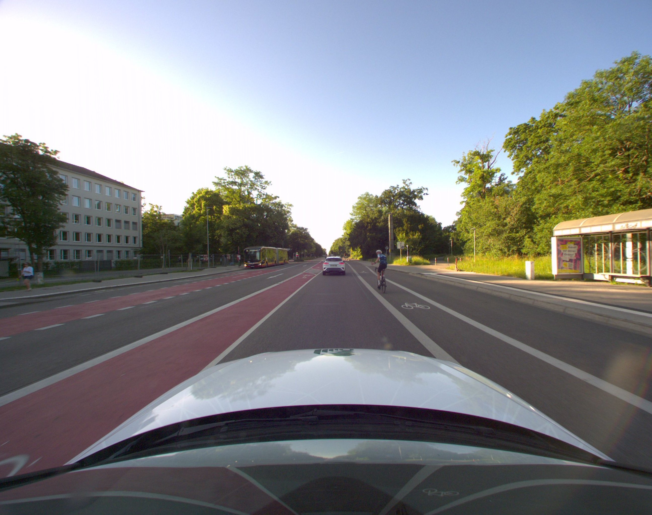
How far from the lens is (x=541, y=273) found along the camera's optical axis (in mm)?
13557

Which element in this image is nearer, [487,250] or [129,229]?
[487,250]

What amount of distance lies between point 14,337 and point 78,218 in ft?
185

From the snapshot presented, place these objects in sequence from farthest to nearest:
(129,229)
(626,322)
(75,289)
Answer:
(129,229)
(75,289)
(626,322)

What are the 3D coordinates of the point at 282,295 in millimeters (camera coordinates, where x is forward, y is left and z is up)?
(9501, 1857, -1529)

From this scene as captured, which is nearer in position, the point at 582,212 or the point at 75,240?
the point at 582,212

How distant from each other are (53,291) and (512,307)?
2198 centimetres

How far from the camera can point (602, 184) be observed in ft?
66.9

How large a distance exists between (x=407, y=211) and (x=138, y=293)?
58.0 m

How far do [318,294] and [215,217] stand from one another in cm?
5486

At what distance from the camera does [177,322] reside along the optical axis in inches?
230

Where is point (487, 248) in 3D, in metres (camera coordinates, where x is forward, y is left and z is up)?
(33.12, -21.27, 0.97)

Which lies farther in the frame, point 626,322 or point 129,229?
point 129,229

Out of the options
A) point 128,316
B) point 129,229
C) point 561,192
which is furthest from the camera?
point 129,229

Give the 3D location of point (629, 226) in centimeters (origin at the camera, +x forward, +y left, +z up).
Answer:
(920, -1126, 108)

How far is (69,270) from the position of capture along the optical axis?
35027mm

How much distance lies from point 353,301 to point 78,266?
47.3 m

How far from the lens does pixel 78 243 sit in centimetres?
4424

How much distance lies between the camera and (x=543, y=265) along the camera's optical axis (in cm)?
1513

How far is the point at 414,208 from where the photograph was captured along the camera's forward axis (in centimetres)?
7179

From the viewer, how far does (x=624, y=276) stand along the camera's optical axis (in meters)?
10.5

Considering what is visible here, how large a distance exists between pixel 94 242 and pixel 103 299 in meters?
50.5

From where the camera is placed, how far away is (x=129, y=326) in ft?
18.6
